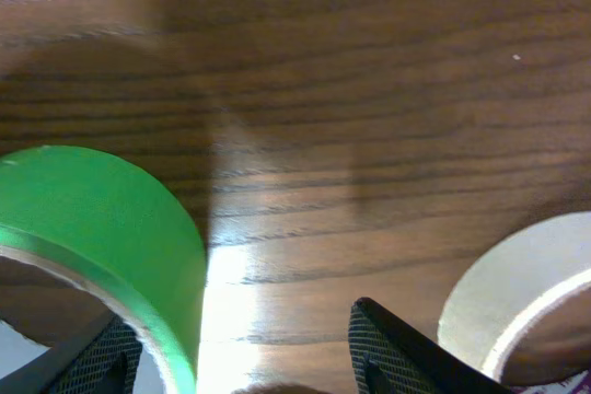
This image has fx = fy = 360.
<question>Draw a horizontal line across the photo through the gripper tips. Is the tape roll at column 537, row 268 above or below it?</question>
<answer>above</answer>
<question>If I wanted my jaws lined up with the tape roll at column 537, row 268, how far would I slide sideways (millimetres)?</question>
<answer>92 mm right</answer>
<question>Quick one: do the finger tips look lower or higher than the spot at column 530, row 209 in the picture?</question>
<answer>lower</answer>
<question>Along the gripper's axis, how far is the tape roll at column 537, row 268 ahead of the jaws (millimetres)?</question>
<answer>20 mm</answer>
